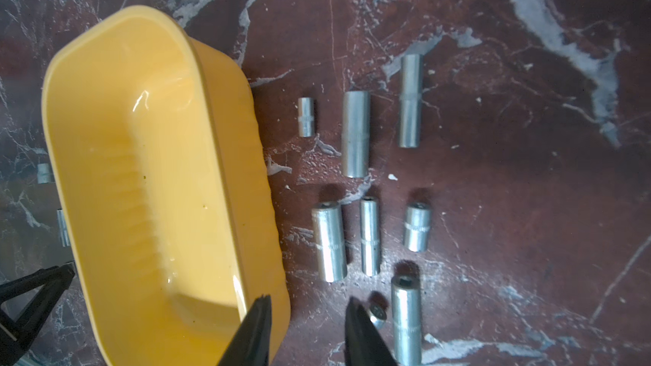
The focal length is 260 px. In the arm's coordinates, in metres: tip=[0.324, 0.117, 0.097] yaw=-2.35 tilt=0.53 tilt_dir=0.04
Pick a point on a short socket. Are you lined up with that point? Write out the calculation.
Short socket: pixel (327, 210)
Going straight down, the gripper lands at: (357, 230)
Offset right in the image ≈ -0.015 m
Offset up in the image ≈ 0.016 m
Image right, in the arm's axes = (cos(yaw), sin(yaw)) = (cos(-2.35), sin(-2.35)) = (-0.703, -0.711)
Image up, in the arm's axes = (-sin(yaw), cos(yaw)) = (0.711, -0.703)
Move = offset right × image right + offset up × image up = -0.015 × (-0.703, -0.711) + 0.016 × (0.711, -0.703) = (0.022, -0.001) m
Goal = tip + move = (0.324, 0.117) + (0.022, -0.001) = (0.346, 0.116) m
Length of the move = √(0.022² + (-0.001)²) = 0.022 m
Lined up (within 0.02 m)? 0.022 ≥ 0.02, so no
